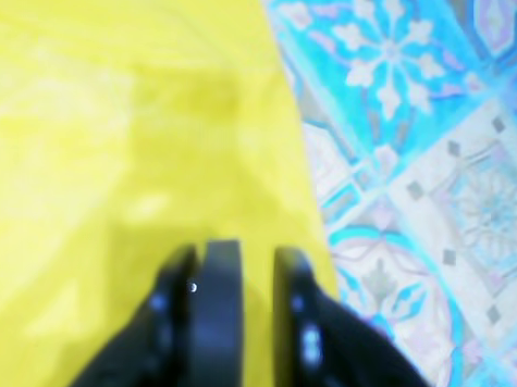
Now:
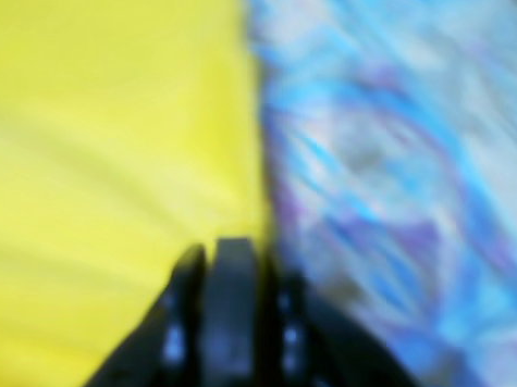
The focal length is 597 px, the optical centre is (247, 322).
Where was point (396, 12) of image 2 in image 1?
[392, 176]
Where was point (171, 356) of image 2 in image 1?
on the gripper
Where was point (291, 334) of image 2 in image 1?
on the gripper
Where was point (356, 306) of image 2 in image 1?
out of view
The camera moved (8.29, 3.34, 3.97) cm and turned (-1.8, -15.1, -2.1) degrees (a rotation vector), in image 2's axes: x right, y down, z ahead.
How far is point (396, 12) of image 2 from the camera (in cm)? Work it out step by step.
Match in image 1: (392, 176)
Lens distortion: small
With the camera's turn undone = (392, 176) rotated by (1.8, 15.1, 2.1) degrees = (583, 148)
Shift in x = 583 - 396 = 187 px
Pixels from centre = 583 - 247 = 336 px
Depth = (focal length * move right - pixels from centre * move ahead) / shift = (597 * 8.29 - 336 * 3.97) / 187 = (4949.13 - 1333.92) / 187 = 3615.21 / 187 = 19.3 cm
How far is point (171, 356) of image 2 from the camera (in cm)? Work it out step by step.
Match in image 1: it moves with the camera, so can't triangulate
Estimated depth: about 8.8 cm
